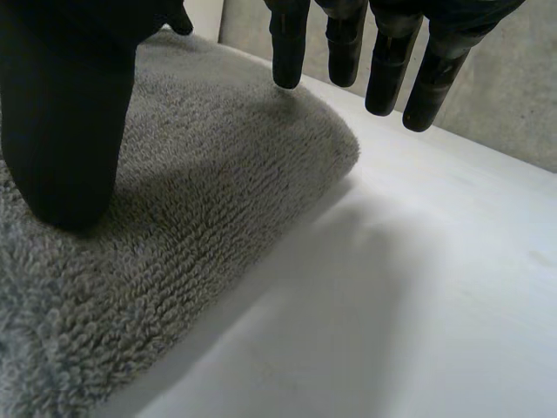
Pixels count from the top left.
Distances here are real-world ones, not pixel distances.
How far is the spot at pixel (491, 100) from the spot at pixel (456, 181)?

26.5cm.

Compute the depth of the spot at pixel (316, 23) in camera coordinates.

67.8cm.

Looking at this photo, what's the depth of the spot at pixel (459, 229)?

25.7cm.

what is distance of the spot at pixel (456, 181) to the camera

33.6cm.

